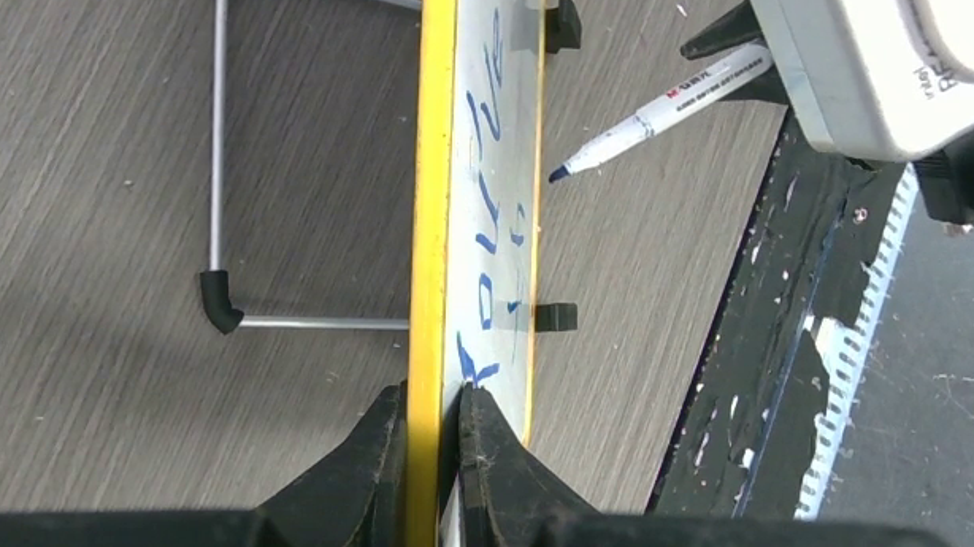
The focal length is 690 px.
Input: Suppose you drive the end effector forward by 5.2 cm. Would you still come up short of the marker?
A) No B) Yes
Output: B)
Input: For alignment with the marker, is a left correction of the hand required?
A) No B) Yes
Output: A)
